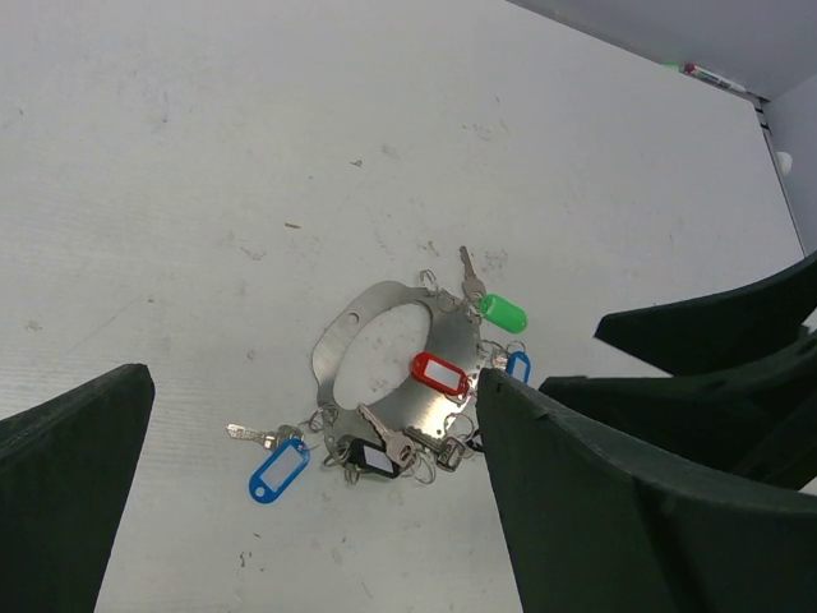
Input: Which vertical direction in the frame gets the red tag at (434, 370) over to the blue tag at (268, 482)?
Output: down
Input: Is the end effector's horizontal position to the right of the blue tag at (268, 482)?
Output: yes
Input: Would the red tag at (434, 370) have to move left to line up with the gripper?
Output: yes
